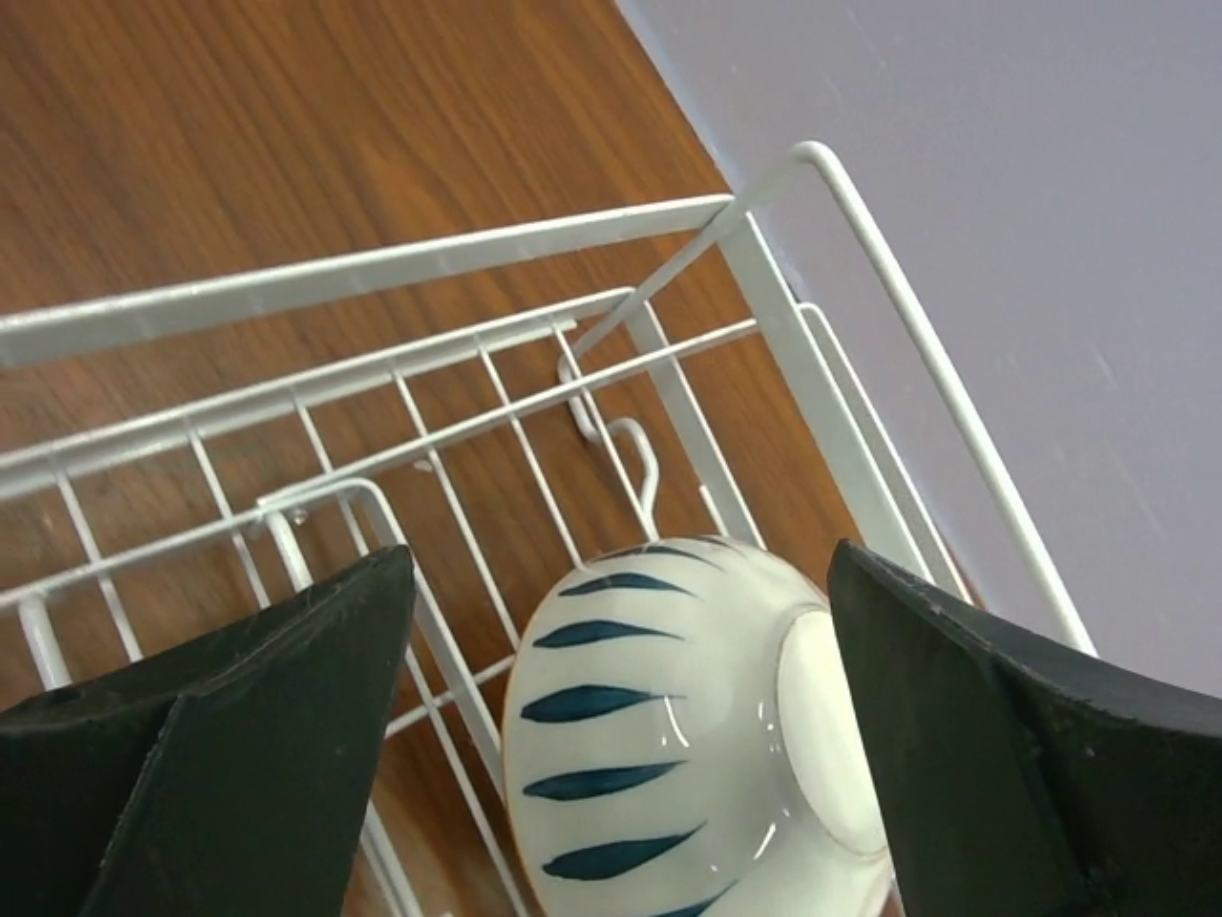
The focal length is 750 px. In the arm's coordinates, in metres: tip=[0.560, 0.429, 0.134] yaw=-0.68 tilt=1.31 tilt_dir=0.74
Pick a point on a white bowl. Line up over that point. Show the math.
White bowl: pixel (690, 772)
Spot straight below the gripper: (551, 593)
Error right in the image ≈ 0.018 m
Error up in the image ≈ -0.040 m
Image right, in the arm's axes = (cos(yaw), sin(yaw)) = (cos(-0.68), sin(-0.68)) = (0.778, -0.629)
Image up, in the arm's axes = (-sin(yaw), cos(yaw)) = (0.629, 0.778)
Move = error right × image right + error up × image up = 0.018 × (0.778, -0.629) + (-0.040) × (0.629, 0.778) = (-0.011, -0.042) m
Goal = tip + move = (0.560, 0.429) + (-0.011, -0.042) = (0.549, 0.387) m
Distance to move = √((-0.011)² + (-0.042)²) = 0.043 m
Lined up to begin with (within 0.02 m)? 0.043 ≥ 0.02, so no
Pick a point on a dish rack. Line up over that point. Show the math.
Dish rack: pixel (884, 505)
Spot straight below the gripper: (551, 593)
Error right in the image ≈ 0.076 m
Error up in the image ≈ 0.024 m
Image right, in the arm's axes = (cos(yaw), sin(yaw)) = (cos(-0.68), sin(-0.68)) = (0.778, -0.629)
Image up, in the arm's axes = (-sin(yaw), cos(yaw)) = (0.629, 0.778)
Move = error right × image right + error up × image up = 0.076 × (0.778, -0.629) + 0.024 × (0.629, 0.778) = (0.074, -0.029) m
Goal = tip + move = (0.560, 0.429) + (0.074, -0.029) = (0.634, 0.400) m
Distance to move = √(0.074² + (-0.029)²) = 0.079 m
Lined up to begin with (within 0.02 m)? 0.079 ≥ 0.02, so no
